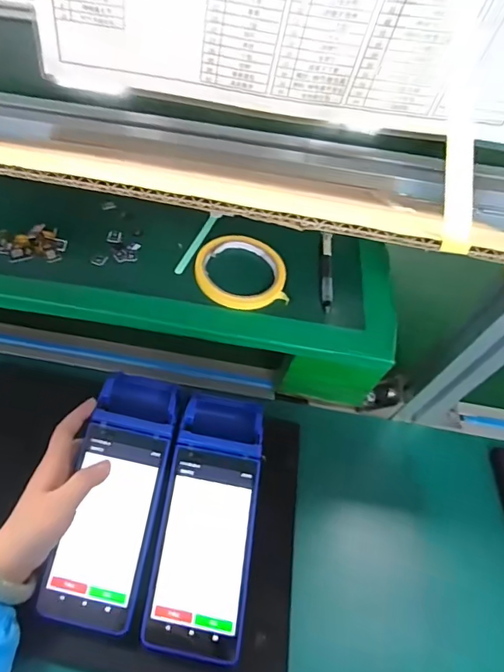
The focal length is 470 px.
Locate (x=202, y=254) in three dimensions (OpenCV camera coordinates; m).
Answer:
(-0.055, -0.088, 0.497)

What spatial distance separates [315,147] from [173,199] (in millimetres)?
352

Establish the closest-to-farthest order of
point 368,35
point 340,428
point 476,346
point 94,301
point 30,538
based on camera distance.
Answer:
point 368,35, point 30,538, point 476,346, point 94,301, point 340,428

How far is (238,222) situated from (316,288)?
0.115m

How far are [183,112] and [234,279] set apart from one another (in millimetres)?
184

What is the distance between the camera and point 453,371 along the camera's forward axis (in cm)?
46.2

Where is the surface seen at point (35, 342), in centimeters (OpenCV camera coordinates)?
(-28.1, 0.9, 57.1)

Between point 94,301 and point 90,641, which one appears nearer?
point 90,641

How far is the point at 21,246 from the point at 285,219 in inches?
15.48

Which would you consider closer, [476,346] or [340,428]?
[476,346]

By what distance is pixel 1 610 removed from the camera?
0.330 m

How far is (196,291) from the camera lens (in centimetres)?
48.4

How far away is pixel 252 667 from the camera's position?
39.3 cm

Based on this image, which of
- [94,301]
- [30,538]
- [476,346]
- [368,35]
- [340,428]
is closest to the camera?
[368,35]

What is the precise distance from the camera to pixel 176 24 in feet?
0.839

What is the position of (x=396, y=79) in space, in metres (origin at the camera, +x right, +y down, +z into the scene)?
(0.079, -0.143, 0.275)

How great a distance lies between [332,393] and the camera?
514mm

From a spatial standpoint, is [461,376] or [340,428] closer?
[461,376]

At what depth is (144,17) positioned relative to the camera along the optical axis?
0.833 feet

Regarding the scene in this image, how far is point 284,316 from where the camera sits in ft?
1.579

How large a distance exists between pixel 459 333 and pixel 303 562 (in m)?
0.269

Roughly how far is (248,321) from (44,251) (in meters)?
0.229

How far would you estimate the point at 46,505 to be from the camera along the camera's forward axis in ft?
1.168
